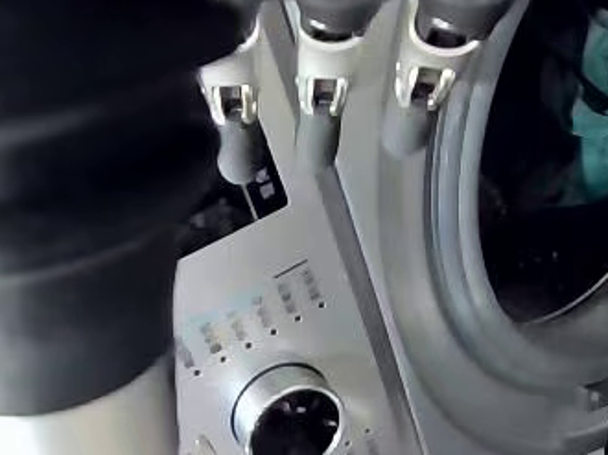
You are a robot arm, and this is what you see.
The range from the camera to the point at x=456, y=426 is 15 inches.
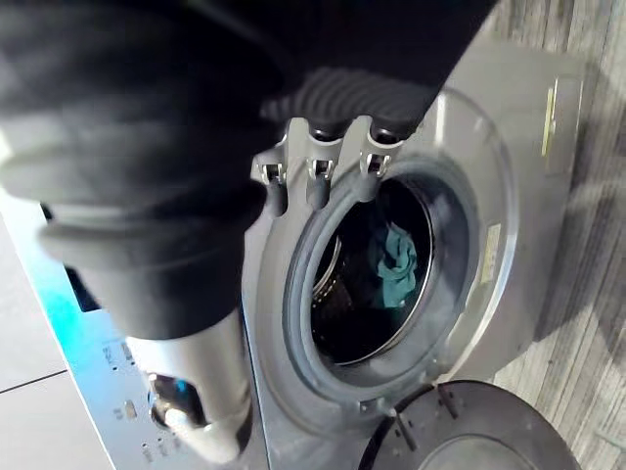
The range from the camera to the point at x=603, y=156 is 20 inches.
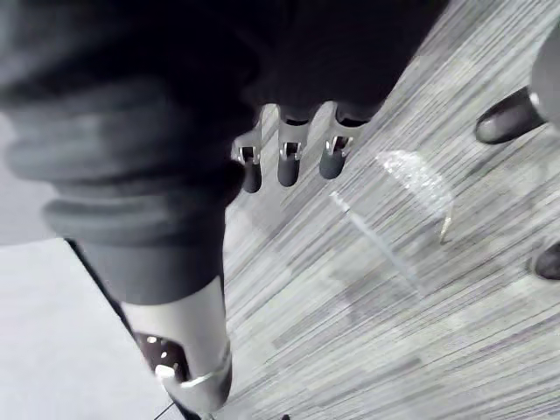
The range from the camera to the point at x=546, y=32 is 17 inches.
